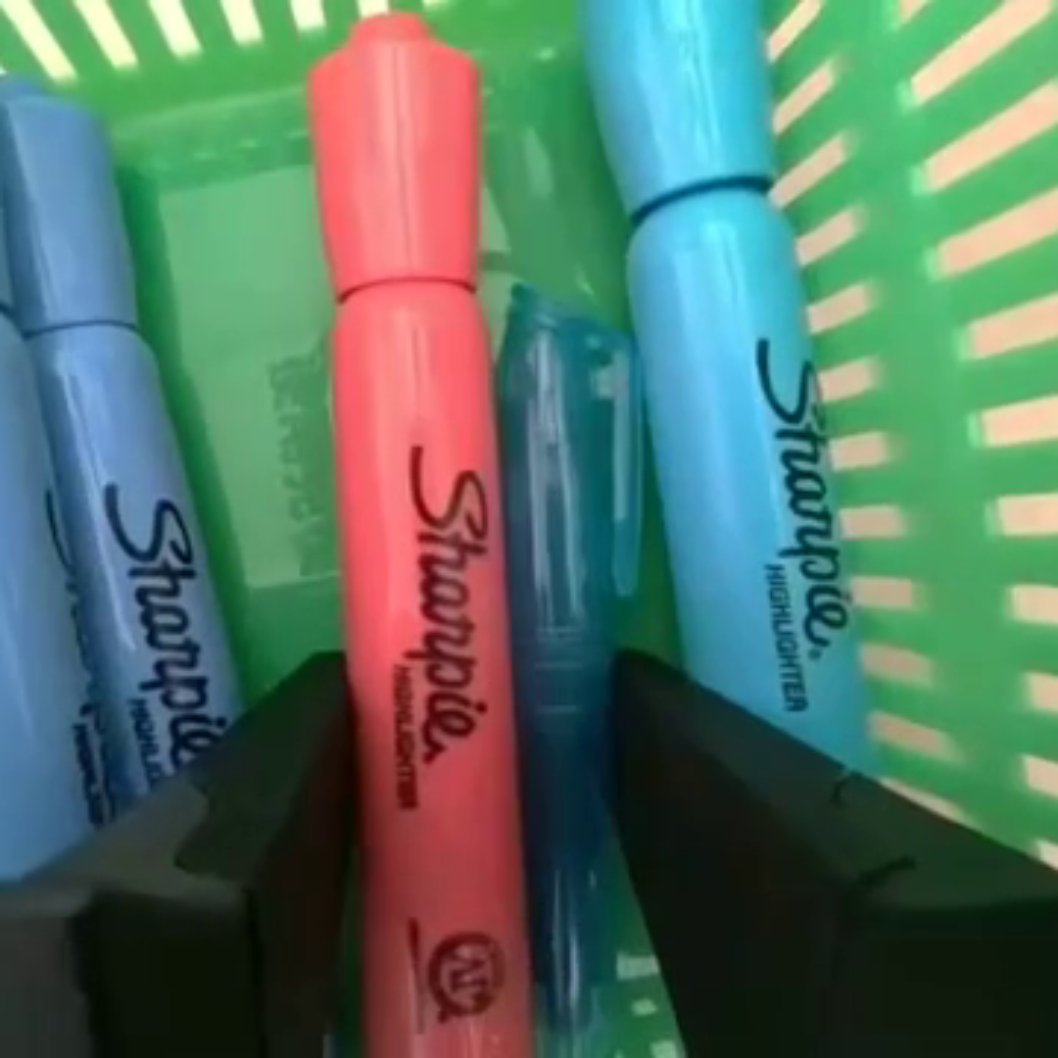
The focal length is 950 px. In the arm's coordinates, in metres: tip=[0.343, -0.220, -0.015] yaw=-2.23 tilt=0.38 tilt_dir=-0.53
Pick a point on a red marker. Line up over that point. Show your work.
Red marker: at (415, 504)
Spot straight below the gripper: (489, 703)
Error right in the picture ~ -0.008 m
Error up in the picture ~ 0.022 m
Picture right, in the arm's axes = (cos(yaw), sin(yaw)) = (cos(-2.23), sin(-2.23)) = (-0.612, -0.790)
Picture up, in the arm's axes = (-sin(yaw), cos(yaw)) = (0.790, -0.612)
Move = error right * picture right + error up * picture up = -0.008 * (-0.612, -0.790) + 0.022 * (0.790, -0.612) = (0.022, -0.007) m
Target = tip + move = (0.343, -0.220) + (0.022, -0.007) = (0.365, -0.227) m
Length of the move = sqrt(0.022**2 + (-0.007)**2) = 0.023 m
Lined up already (within 0.02 m)? 0.023 >= 0.02, so no
